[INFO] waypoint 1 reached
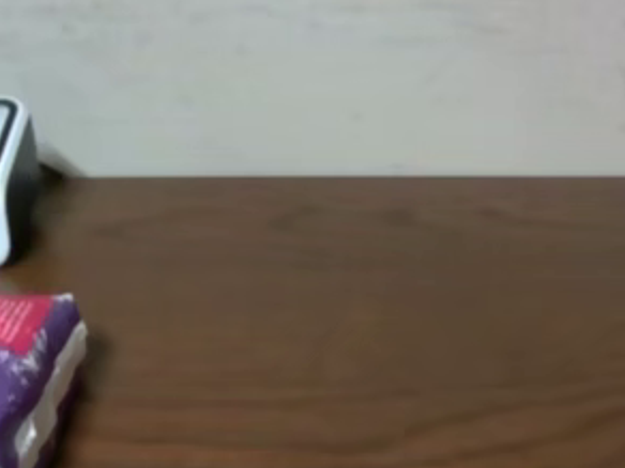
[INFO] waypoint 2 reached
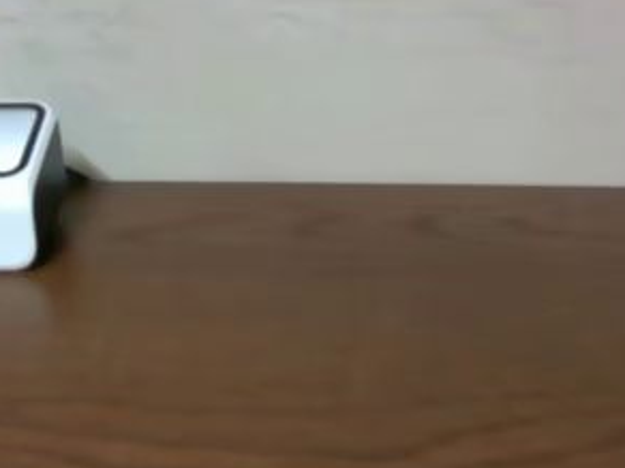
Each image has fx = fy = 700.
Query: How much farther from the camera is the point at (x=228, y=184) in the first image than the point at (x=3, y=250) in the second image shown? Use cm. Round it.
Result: 13 cm
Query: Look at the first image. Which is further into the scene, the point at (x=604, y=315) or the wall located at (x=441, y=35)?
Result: the wall located at (x=441, y=35)
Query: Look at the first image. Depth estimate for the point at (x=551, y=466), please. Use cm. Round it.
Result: 32 cm
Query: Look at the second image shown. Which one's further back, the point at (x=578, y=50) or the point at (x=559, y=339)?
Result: the point at (x=578, y=50)
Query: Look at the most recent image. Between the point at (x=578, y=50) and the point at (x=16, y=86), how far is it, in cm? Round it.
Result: 45 cm
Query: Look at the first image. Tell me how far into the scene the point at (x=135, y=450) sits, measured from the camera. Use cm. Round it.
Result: 32 cm
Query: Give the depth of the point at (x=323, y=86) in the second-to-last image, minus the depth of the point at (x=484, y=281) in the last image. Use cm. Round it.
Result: 9 cm
